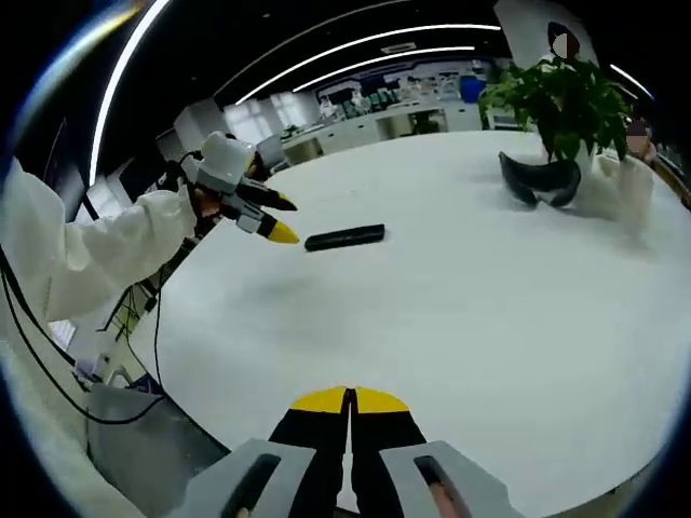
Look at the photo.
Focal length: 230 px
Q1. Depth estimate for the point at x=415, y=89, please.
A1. approximately 2797 millimeters

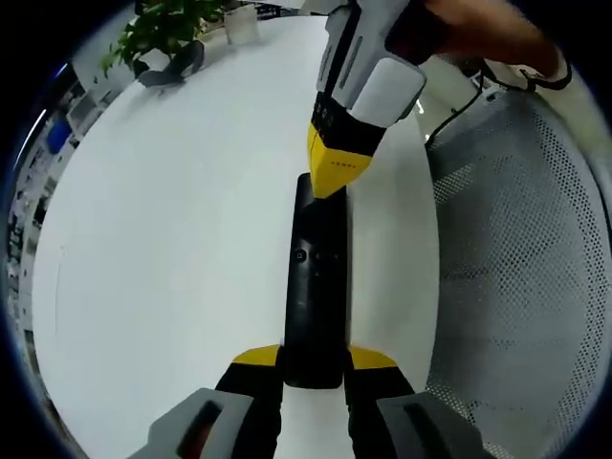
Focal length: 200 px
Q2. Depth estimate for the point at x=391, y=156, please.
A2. approximately 174 millimeters

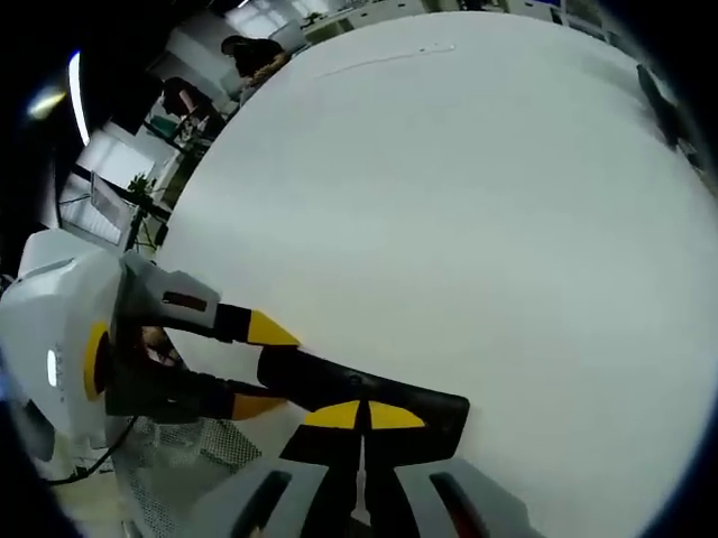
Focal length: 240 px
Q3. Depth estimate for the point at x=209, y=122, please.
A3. approximately 1388 millimeters

